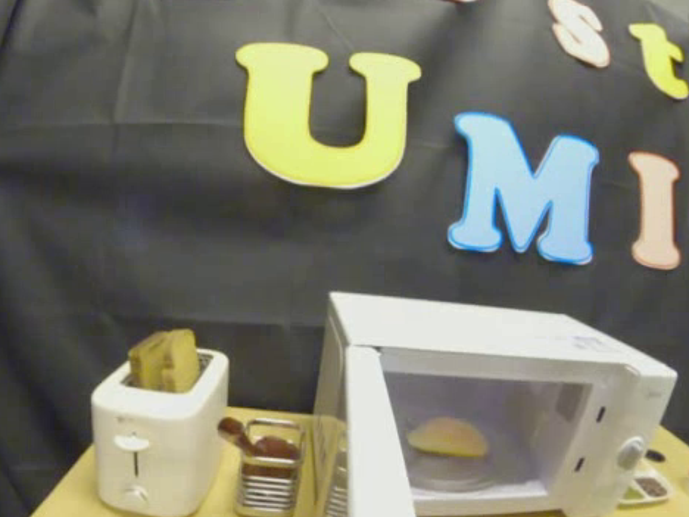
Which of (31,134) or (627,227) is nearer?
(31,134)

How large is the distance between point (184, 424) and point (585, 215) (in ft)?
3.112

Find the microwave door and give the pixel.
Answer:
[383, 500]

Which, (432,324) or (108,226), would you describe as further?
(108,226)

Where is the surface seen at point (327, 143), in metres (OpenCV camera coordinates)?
(-0.024, -0.246, 0.866)

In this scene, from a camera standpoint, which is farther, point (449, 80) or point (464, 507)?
point (449, 80)

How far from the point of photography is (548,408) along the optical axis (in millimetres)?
625

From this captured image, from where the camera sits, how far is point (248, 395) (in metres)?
0.839

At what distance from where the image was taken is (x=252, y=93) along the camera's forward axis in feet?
2.688

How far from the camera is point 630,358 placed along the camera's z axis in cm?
53.1

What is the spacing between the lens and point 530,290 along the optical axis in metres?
0.961

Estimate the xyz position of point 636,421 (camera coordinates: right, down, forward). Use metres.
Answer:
(0.401, 0.213, 0.501)

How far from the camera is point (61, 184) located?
73.5 cm

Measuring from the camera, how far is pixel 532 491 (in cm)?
56.8

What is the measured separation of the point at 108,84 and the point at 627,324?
50.29 inches

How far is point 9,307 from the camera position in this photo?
725mm

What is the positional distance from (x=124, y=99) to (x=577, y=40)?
1061mm

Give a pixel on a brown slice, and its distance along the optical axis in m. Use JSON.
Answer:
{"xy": [177, 361], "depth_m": 0.518}

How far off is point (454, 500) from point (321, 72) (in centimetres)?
85.1
